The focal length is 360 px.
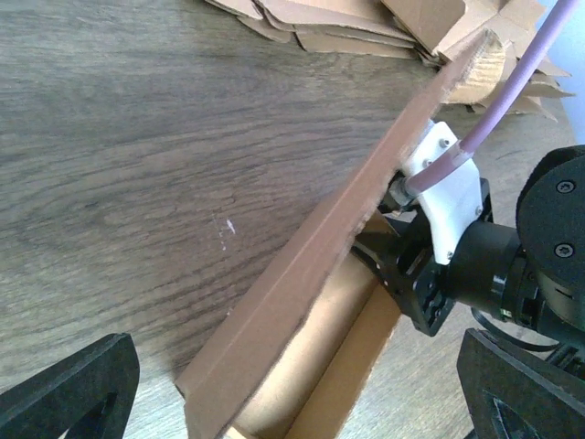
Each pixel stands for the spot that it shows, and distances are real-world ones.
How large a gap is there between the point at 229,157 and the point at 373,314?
168mm

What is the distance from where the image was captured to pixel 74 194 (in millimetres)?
228

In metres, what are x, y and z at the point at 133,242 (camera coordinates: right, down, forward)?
(-0.109, 0.014, 0.239)

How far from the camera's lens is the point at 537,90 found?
0.50 meters

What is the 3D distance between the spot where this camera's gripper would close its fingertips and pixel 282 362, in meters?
0.19

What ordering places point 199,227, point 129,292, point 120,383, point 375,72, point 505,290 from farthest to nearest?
point 375,72 → point 199,227 → point 129,292 → point 505,290 → point 120,383

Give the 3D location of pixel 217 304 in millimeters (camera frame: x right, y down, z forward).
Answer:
(-57, 58, 257)

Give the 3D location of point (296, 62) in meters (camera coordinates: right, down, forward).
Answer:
(0.000, -0.150, 0.336)

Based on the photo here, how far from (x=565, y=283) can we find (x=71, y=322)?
24.9cm

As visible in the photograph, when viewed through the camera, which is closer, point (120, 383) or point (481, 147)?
point (120, 383)

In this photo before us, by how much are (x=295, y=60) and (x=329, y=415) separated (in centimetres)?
30.0

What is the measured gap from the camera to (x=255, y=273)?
0.28 metres

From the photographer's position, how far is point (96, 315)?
8.69 inches

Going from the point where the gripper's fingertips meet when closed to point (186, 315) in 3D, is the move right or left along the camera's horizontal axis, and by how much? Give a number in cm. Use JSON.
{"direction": "left", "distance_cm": 7.6}

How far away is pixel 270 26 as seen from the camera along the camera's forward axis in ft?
1.01

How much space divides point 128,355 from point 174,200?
179 mm

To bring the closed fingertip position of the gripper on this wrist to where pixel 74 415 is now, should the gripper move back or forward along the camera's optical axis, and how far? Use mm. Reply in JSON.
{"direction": "back", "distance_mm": 24}

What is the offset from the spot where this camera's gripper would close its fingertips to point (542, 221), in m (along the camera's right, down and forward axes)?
(0.093, -0.035, 0.040)

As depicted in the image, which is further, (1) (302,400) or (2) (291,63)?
(2) (291,63)

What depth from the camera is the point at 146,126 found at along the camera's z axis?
0.847ft

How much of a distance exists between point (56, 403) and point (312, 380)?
0.778ft

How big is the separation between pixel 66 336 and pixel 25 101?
0.15 meters

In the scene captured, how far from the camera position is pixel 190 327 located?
245mm

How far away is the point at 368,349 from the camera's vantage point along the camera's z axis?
0.848 feet

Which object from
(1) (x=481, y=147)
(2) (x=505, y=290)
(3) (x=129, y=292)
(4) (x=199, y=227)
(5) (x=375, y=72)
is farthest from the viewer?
(1) (x=481, y=147)

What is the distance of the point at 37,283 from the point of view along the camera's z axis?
0.21 metres

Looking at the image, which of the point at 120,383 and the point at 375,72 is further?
the point at 375,72
